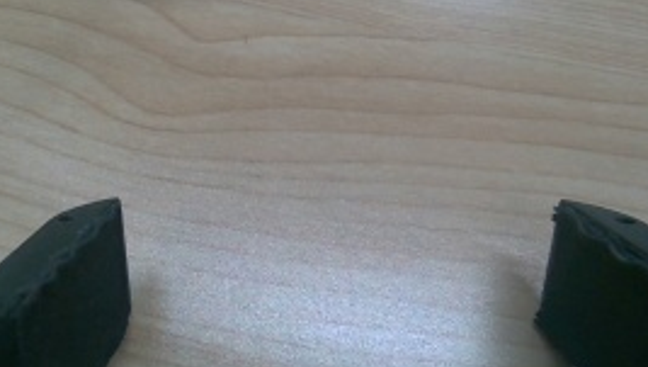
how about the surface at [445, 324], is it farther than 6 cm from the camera yep
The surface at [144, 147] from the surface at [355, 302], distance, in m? 0.06
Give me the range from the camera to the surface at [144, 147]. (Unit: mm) 121
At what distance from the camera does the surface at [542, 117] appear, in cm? 13
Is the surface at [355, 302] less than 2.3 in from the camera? nope
